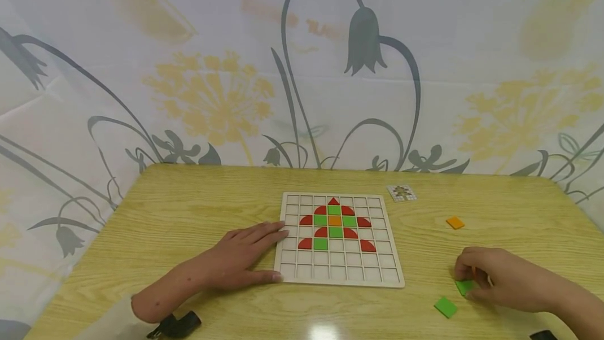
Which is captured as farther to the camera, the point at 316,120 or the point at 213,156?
the point at 213,156

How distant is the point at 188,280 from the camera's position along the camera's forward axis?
0.376m

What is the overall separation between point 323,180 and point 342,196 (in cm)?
7.5

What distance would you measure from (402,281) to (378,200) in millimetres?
195

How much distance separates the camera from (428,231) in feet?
1.808

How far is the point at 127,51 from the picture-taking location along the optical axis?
1.496 feet

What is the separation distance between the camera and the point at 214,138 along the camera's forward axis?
0.618 metres

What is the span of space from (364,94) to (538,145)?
406 millimetres

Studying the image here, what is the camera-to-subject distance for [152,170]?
0.681 m

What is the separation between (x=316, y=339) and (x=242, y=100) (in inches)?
18.42

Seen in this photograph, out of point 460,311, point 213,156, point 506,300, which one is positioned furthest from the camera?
point 213,156

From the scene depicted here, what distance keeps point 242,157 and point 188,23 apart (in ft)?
1.096

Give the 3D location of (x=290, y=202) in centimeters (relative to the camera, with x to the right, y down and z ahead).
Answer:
(-2.6, 8.0, 59.5)

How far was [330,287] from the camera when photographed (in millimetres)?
459

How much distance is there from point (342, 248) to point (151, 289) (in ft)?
1.050

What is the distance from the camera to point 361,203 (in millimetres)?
596

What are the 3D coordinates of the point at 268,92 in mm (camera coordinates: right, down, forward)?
(-62, -161, 514)

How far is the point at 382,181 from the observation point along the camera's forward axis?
2.164 feet

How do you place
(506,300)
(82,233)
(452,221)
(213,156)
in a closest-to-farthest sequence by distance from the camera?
(506,300) → (82,233) → (452,221) → (213,156)

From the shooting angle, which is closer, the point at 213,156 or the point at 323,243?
the point at 323,243

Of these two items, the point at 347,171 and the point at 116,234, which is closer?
the point at 116,234

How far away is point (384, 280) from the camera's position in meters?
0.466

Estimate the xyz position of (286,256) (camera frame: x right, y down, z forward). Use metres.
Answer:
(-0.028, 0.176, 0.499)
